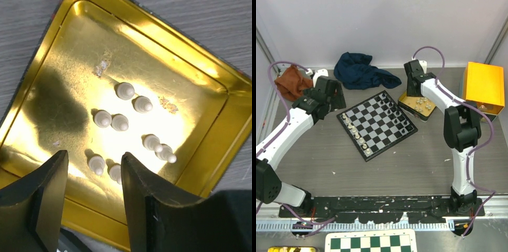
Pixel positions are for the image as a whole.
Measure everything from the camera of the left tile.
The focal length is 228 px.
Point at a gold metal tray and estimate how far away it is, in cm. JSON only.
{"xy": [214, 95], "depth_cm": 21.7}
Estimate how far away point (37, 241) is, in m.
0.07
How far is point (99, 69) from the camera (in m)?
0.20
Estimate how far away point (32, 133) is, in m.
0.21
